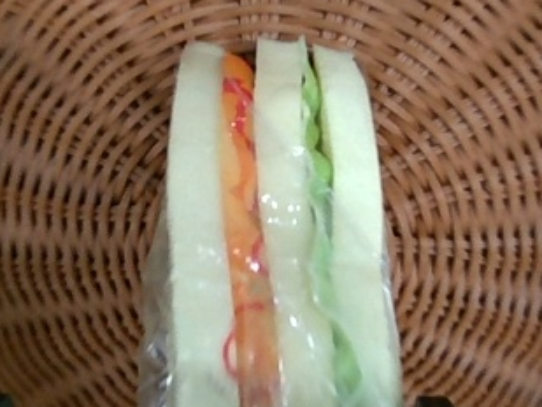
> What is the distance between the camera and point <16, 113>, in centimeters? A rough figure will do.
20 centimetres.
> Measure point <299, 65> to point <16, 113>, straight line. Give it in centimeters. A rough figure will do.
9 centimetres.
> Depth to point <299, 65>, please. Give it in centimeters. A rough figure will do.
17 centimetres.
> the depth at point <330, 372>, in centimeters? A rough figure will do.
14 centimetres.
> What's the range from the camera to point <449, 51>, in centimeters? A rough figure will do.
19 centimetres.
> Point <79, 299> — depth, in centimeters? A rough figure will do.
22 centimetres.
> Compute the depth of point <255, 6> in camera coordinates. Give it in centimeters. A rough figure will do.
19 centimetres.
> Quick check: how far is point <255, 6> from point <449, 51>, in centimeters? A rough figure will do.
6 centimetres.
